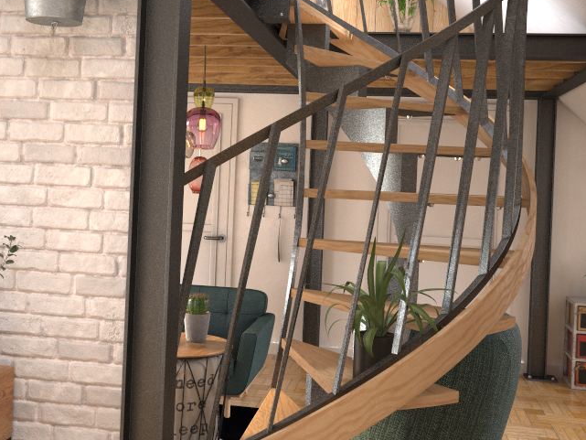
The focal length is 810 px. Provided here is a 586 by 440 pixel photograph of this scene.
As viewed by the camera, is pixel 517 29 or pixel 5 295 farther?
pixel 517 29

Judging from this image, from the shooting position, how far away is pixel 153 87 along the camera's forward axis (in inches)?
99.9

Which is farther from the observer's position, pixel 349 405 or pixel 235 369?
pixel 235 369

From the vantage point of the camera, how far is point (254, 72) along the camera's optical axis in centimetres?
600

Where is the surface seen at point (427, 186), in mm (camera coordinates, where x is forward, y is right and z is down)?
(2869, 472, -120)

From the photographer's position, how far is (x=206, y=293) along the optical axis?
5.98m

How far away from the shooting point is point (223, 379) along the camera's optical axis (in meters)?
2.77

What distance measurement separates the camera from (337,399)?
274 centimetres

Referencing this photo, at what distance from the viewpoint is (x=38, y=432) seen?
269 centimetres

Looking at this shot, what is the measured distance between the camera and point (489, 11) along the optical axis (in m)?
3.03

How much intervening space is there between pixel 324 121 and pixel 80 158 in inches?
184

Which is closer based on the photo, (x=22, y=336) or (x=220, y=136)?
(x=22, y=336)

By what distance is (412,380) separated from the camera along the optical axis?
2.81 metres

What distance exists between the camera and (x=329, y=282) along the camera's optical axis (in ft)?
24.0

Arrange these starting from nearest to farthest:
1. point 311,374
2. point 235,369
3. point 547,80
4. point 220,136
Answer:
1. point 311,374
2. point 235,369
3. point 547,80
4. point 220,136

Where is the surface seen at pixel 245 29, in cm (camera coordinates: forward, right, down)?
(403, -24, -96)

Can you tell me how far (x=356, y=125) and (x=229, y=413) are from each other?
2298 millimetres

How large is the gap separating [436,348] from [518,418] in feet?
10.7

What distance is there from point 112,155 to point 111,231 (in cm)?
25

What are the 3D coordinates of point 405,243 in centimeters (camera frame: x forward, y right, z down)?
(367, 50, 10)

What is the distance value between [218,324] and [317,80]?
2329 millimetres

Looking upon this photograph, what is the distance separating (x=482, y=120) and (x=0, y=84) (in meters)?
2.40

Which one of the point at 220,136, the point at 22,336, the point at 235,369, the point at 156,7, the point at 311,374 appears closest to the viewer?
the point at 156,7
